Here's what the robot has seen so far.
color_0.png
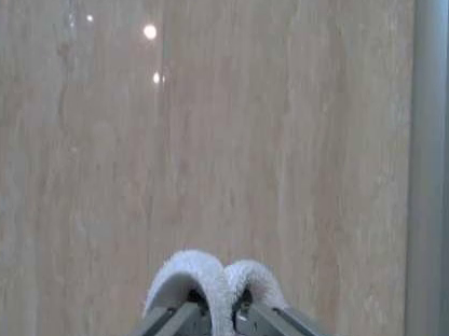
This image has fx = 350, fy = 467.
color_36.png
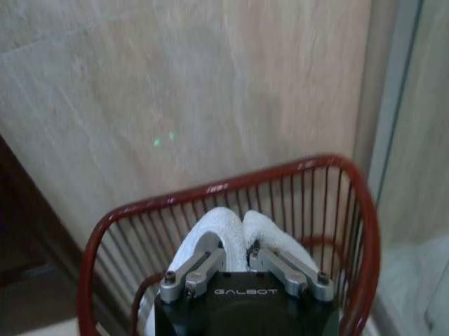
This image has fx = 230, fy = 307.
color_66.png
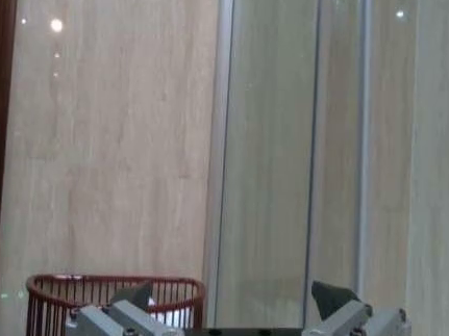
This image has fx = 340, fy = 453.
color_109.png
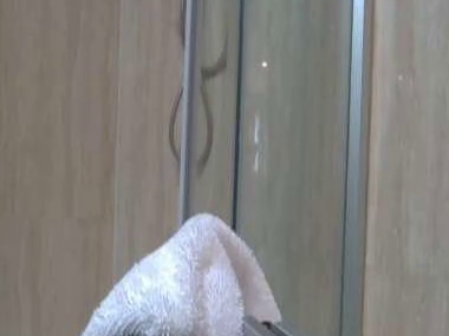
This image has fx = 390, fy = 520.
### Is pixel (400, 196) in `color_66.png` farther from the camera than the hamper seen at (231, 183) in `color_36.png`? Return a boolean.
true

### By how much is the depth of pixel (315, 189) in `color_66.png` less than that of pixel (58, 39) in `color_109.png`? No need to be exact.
54 centimetres

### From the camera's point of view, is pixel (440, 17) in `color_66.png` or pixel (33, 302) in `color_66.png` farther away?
pixel (440, 17) in `color_66.png`

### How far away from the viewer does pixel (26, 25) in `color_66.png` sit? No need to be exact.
73 centimetres

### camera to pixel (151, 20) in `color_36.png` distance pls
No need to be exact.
23 centimetres

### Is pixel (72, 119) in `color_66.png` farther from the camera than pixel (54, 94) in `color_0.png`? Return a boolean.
true

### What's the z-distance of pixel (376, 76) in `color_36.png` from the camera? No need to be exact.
26 centimetres

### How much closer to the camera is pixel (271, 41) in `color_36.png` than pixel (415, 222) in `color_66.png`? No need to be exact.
94 centimetres

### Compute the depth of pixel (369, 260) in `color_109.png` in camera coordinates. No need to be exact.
77 centimetres

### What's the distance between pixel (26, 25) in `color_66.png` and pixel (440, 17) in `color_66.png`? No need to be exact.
128 centimetres

